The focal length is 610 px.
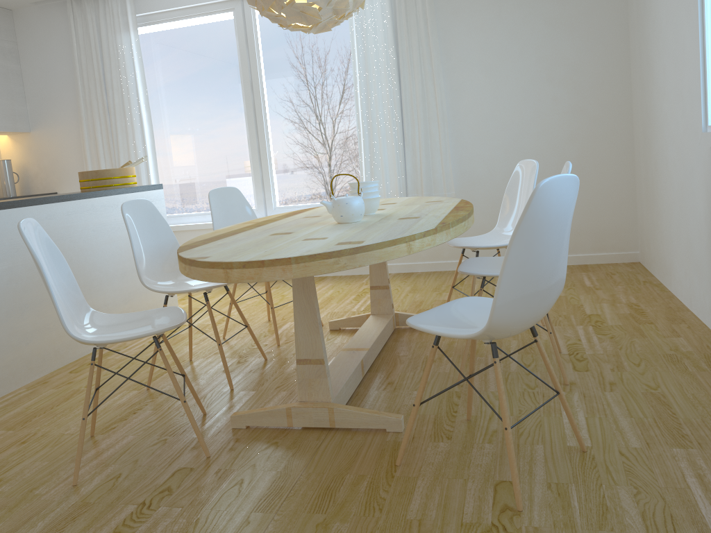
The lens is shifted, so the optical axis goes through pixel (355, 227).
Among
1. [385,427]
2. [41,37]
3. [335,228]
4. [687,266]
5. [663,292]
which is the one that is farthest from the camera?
[41,37]

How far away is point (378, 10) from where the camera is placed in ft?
16.1

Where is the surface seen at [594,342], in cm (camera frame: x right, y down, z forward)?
(116, 56, 299)

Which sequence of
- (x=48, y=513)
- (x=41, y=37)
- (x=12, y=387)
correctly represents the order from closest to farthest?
(x=48, y=513) < (x=12, y=387) < (x=41, y=37)

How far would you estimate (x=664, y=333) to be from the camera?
3.02 metres

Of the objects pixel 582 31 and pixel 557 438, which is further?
pixel 582 31

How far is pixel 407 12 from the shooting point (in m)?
4.87

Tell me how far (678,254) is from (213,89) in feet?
13.0

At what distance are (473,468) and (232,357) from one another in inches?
67.6

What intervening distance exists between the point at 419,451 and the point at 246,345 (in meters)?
1.66

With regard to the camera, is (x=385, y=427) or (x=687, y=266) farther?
(x=687, y=266)

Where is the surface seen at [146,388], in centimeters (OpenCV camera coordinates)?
(-100, 77, 293)

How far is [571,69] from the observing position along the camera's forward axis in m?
4.68

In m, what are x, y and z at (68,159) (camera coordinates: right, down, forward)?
(-2.75, -0.65, 5.89)

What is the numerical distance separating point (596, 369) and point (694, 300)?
102cm

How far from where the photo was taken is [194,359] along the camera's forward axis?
334 cm

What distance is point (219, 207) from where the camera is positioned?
3744mm

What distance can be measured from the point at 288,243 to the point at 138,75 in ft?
13.3

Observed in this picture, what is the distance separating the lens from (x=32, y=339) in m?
3.25

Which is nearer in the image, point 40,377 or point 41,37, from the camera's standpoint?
point 40,377

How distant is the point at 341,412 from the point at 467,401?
465 millimetres

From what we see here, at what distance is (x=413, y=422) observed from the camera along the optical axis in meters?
1.96

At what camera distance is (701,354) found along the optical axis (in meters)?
2.69
